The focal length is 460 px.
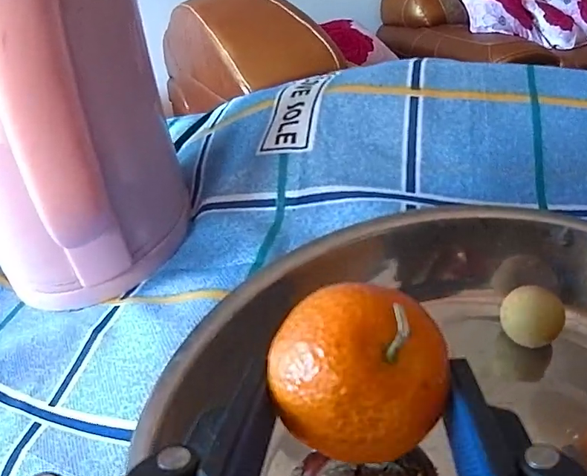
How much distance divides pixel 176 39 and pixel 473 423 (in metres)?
1.678

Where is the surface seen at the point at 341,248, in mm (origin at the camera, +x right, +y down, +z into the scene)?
(20, 4, 189)

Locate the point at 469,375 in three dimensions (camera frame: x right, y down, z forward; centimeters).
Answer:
(4.0, 3.2, 9.7)

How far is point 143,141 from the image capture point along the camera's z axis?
0.239 metres

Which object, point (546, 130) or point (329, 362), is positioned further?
point (546, 130)

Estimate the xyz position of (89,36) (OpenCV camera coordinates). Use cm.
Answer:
(-9.8, -9.3, 18.3)

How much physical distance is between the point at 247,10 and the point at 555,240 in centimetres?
117.3

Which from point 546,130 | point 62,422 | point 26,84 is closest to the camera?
point 26,84

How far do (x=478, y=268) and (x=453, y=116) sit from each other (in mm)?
116

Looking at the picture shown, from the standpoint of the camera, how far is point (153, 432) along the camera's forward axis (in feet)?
0.415

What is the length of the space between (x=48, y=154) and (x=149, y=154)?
0.104 metres

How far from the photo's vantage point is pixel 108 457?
0.507ft

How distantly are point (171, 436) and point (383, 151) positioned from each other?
20.1 cm

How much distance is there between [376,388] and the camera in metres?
0.092

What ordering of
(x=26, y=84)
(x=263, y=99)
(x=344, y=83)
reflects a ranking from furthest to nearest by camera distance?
(x=263, y=99), (x=344, y=83), (x=26, y=84)

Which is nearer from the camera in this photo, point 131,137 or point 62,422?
point 62,422

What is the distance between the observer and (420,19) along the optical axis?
2116 millimetres

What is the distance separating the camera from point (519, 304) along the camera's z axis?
0.537 ft

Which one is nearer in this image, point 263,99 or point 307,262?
point 307,262

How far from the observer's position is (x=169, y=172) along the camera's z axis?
0.880 ft

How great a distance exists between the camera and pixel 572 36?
6.464 feet

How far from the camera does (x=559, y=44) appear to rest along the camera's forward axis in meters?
1.929

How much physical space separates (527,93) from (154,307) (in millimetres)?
258
